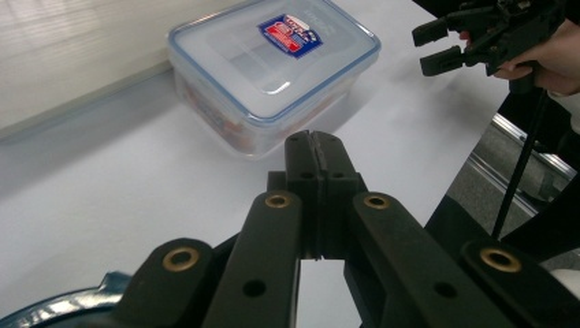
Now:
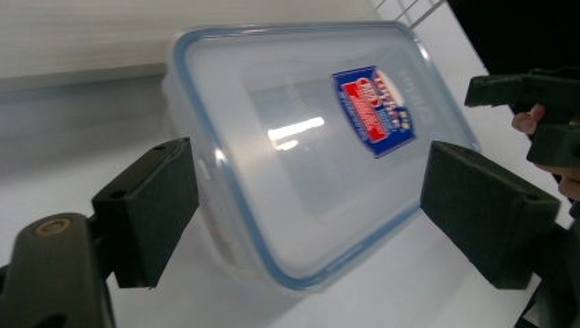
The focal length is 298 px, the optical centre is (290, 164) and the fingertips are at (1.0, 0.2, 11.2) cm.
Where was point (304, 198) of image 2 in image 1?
[260, 86]
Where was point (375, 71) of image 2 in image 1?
[285, 16]
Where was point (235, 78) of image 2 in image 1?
[204, 43]
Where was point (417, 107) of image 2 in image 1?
[321, 27]
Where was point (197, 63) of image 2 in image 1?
[183, 42]
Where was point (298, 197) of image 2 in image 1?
[256, 87]
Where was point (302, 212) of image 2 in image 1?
[261, 92]
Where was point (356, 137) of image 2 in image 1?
[281, 52]
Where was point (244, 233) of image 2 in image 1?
[232, 107]
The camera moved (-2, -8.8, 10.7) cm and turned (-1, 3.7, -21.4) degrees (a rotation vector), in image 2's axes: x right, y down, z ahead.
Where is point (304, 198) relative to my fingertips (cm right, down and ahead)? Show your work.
Same point in image 1: (260, 86)
Lens distortion: small
Corrected for the turn = (260, 86) rotated by (1, -3.7, 21.4) degrees = (273, 71)
Parallax in y = 71 - 198 = -127 px
Pixels from centre = 71 - 164 = -93 px
Depth = (focal length * move down - pixels from centre * move ahead) / parallax = (298 * (-8.8) - (-93) * 10.7) / (-127) = (-2622.4 - (-995.1)) / (-127) = -1627.3 / (-127) = 12.8 cm
Right of the camera = (x - centre x) * depth / focal length = (304 - 290) * 12.8 / 298 = 0.6 cm
Down from the camera = (y - centre y) * depth / focal length = (198 - 164) * 12.8 / 298 = 1.5 cm
From the fingertips = (right, down, depth) - fingertips = (0.6, 1.5, 12.8) - (1.0, 0.2, 11.2) = (-0.4, 1.3, 1.6) cm
Between the fingers? maybe
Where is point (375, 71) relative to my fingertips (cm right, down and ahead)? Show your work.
Same point in image 1: (285, 16)
Lens distortion: small
Corrected for the turn = (285, 16) rotated by (1, -3.7, 21.4) degrees = (322, 15)
Parallax in y = 15 - 71 = -56 px
Pixels from centre = 15 - 164 = -149 px
Depth = (focal length * move down - pixels from centre * move ahead) / parallax = (298 * (-8.8) - (-149) * 10.7) / (-56) = (-2622.4 - (-1594.3)) / (-56) = -1028.1 / (-56) = 18.4 cm
Right of the camera = (x - centre x) * depth / focal length = (375 - 290) * 18.4 / 298 = 5.2 cm
Down from the camera = (y - centre y) * depth / focal length = (71 - 164) * 18.4 / 298 = -5.7 cm
From the fingertips = (right, down, depth) - fingertips = (5.2, -5.7, 18.4) - (1.0, 0.2, 11.2) = (4.2, -5.9, 7.2) cm
Between the fingers? no
